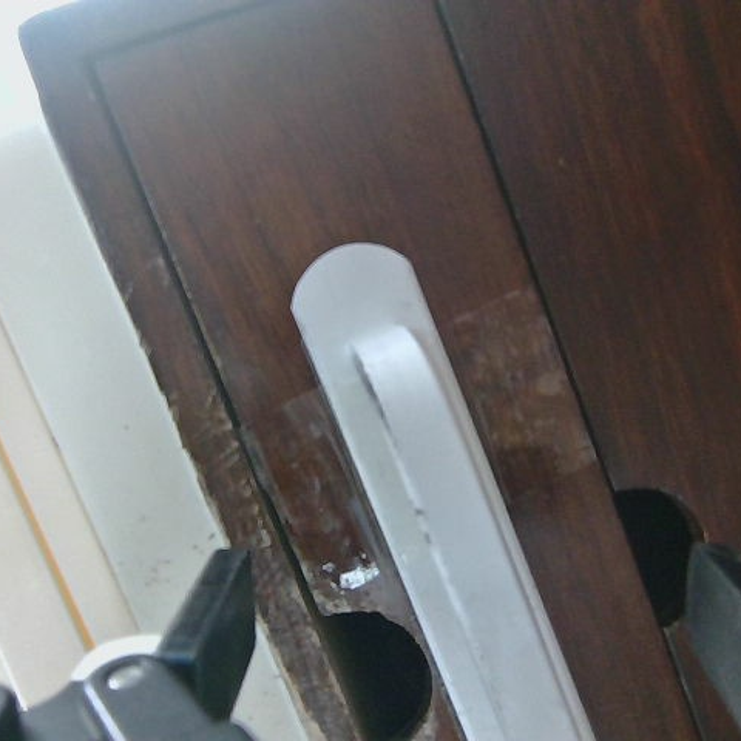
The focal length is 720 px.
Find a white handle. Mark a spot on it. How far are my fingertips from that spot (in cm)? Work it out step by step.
Where the fingertips would meet: pixel (468, 543), depth ≈ 15.9 cm
White handle: pixel (436, 511), depth ≈ 14.2 cm
Ahead = object depth - fingertip depth = 14.2 - 15.9 = -1.7 cm
Right of the fingertips ≈ -0.8 cm
Down from the fingertips ≈ -1.0 cm
Distance = √(ahead² + right² + down²) = √((-1.7)² + (-0.8)² + (-1.0)²) = 2.1 cm
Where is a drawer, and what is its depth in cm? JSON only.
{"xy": [605, 232], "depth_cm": 18.0}
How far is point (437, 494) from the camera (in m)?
0.141
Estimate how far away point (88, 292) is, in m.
0.169
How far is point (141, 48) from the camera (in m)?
0.162
